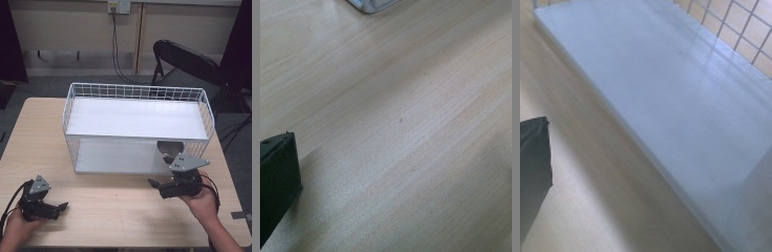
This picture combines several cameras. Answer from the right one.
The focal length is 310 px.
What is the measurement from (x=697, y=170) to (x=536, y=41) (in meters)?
0.210

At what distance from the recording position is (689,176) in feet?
0.725

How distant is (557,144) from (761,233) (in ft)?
0.510

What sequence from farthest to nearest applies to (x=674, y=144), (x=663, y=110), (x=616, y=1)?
1. (x=616, y=1)
2. (x=663, y=110)
3. (x=674, y=144)

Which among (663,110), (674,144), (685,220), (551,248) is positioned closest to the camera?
(551,248)

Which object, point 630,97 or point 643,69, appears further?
point 643,69

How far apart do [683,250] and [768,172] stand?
80 millimetres

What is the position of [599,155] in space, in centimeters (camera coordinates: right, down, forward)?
(-3.6, 2.3, 23.8)

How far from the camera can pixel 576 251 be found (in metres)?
0.193

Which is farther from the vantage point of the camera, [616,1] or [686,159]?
[616,1]

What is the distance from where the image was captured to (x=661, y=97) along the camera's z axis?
10.46 inches

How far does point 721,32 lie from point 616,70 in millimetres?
143

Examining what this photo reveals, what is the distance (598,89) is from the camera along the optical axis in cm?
26.2

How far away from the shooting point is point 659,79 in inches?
11.01

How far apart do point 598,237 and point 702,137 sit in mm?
109

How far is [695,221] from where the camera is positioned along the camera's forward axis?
0.712 ft

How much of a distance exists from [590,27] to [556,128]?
4.87 inches

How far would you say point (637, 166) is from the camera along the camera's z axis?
0.776 ft

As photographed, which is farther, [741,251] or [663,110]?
[663,110]

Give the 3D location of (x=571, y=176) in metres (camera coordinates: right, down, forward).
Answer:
(-0.054, 0.037, 0.223)

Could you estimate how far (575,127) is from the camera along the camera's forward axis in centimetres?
25.1

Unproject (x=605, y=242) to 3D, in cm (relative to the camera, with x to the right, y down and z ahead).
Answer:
(-2.6, 7.5, 19.9)

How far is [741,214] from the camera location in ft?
0.640
